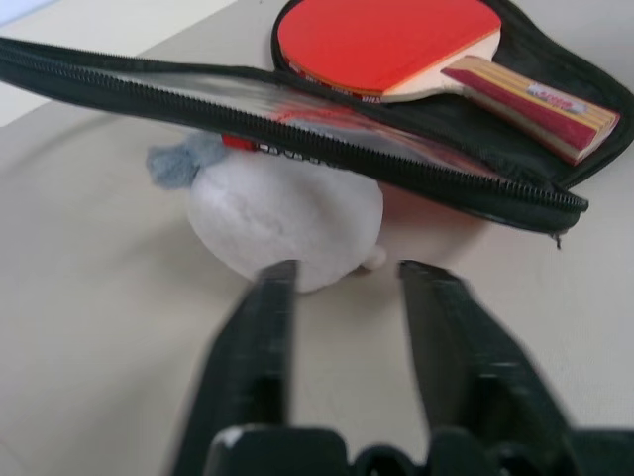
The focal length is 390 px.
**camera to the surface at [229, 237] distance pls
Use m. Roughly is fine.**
Looks like 0.16 m.

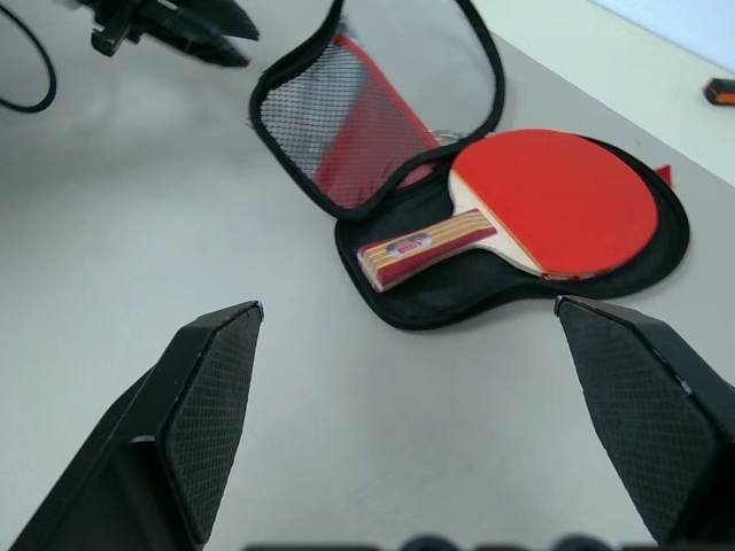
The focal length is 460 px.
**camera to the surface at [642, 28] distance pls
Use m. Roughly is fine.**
Looks like 0.55 m.

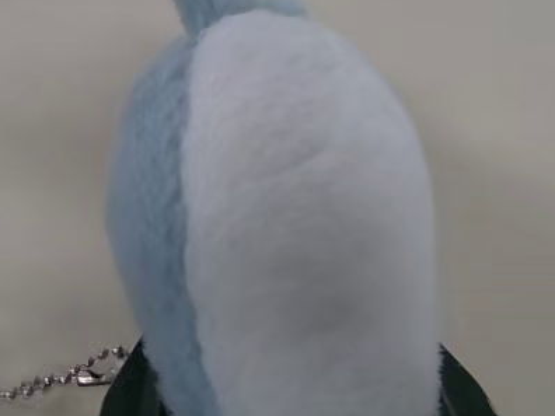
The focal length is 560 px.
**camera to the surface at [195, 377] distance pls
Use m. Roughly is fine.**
Looks like 0.06 m.

